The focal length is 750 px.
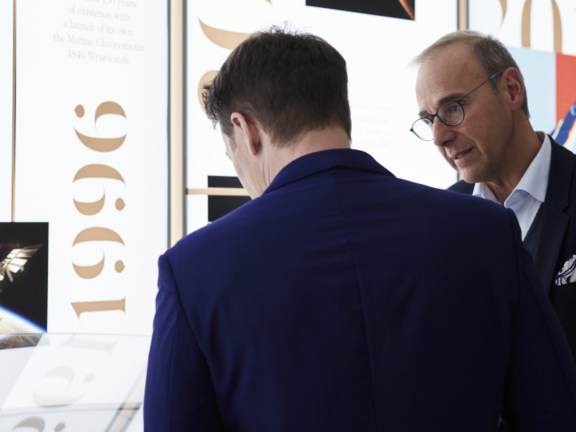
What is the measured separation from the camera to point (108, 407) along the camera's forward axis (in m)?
1.40

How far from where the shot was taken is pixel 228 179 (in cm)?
299

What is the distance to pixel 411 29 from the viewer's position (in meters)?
3.44

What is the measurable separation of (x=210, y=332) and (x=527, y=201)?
911 millimetres

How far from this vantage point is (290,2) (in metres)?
3.13

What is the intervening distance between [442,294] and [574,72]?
11.1 feet

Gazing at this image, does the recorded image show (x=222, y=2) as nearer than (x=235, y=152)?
No

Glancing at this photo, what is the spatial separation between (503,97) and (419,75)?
0.19 meters

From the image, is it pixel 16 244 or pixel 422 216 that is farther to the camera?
pixel 16 244

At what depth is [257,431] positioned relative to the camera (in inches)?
35.4

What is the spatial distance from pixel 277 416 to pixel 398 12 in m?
2.82

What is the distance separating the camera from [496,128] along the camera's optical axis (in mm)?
1591

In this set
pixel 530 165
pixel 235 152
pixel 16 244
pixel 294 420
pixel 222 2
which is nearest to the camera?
pixel 294 420

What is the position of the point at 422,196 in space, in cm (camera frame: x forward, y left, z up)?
(94, -17, 2)

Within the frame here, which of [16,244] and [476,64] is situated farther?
[16,244]

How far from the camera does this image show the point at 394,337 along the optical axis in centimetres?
89

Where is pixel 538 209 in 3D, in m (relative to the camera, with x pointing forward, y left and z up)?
(1.53, -0.51, 0.01)

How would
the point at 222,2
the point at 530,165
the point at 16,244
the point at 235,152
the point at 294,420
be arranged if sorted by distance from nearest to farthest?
the point at 294,420 < the point at 235,152 < the point at 530,165 < the point at 16,244 < the point at 222,2

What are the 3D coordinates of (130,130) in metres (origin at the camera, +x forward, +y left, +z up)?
(2.76, 0.58, 0.31)

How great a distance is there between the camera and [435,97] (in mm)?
1624

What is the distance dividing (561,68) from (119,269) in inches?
98.4

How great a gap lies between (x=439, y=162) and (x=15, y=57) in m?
1.91

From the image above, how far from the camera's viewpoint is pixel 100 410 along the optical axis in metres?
1.39
